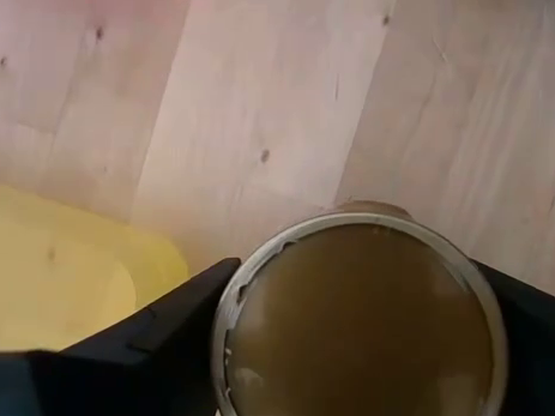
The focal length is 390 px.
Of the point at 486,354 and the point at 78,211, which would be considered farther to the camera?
the point at 78,211

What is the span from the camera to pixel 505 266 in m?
0.171

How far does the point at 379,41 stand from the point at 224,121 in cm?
8.1

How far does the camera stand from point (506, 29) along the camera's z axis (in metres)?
0.170

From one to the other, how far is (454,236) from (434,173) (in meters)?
0.031

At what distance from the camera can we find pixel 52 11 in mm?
198

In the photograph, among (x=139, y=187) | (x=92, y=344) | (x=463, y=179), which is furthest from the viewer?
(x=139, y=187)

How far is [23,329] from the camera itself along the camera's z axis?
0.667 ft

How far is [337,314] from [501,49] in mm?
162

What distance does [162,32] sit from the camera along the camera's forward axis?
0.191 metres

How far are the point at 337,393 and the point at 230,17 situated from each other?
17.2cm

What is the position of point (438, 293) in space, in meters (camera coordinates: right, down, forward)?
(0.031, 0.016, 0.072)

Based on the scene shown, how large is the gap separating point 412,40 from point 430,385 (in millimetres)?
156

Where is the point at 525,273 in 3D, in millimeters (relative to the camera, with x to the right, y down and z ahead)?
(115, 31, 170)

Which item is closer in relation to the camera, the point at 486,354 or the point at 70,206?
the point at 486,354

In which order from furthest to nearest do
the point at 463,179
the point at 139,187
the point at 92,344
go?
the point at 139,187
the point at 463,179
the point at 92,344

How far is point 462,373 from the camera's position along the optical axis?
7.1 centimetres

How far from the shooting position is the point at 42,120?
0.654 feet

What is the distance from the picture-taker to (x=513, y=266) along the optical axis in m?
0.171

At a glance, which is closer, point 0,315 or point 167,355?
point 167,355

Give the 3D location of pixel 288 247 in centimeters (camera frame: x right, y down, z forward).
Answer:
(0.2, 0.8, 7.7)

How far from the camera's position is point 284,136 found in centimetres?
18.4

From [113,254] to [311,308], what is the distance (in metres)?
0.148
